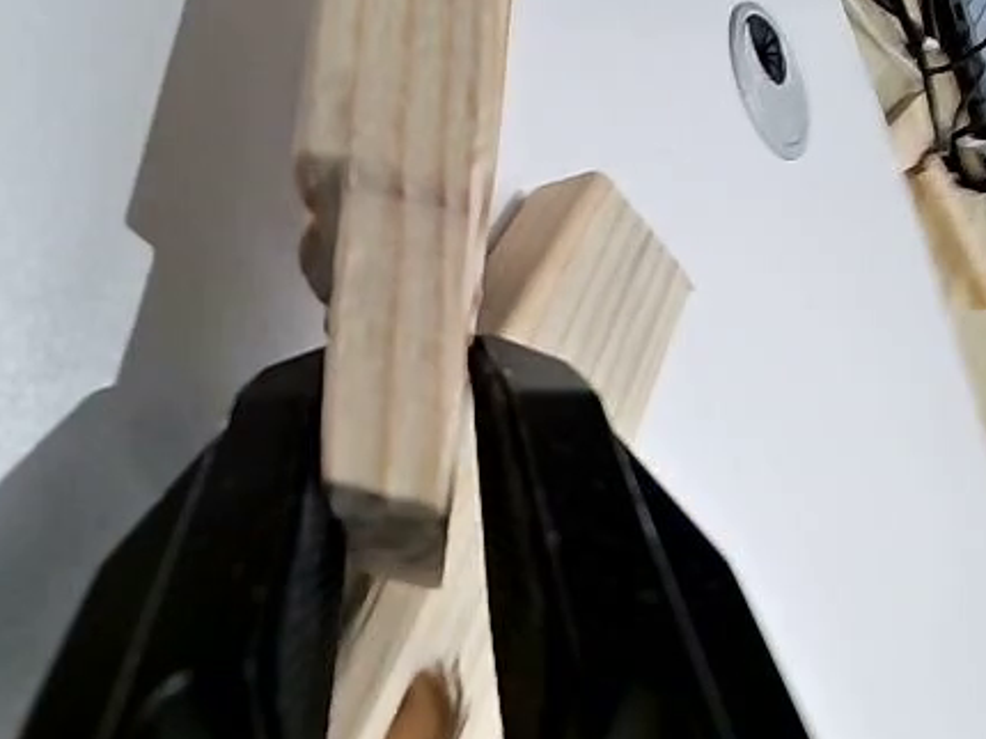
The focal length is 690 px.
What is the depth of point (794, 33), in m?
0.28
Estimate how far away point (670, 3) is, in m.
0.21
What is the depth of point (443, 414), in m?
0.07
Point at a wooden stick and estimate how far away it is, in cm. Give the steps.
Pixel: (402, 90)
Endpoints: (300, 135), (494, 156)
Size in the image = √((494 - 300)² + (156 - 135)²) = 195 px
Physical size ≈ 2.4 cm
Depth = focal length × physical size / size in the image = 690 × 2.4 / 195 = 8.5 cm
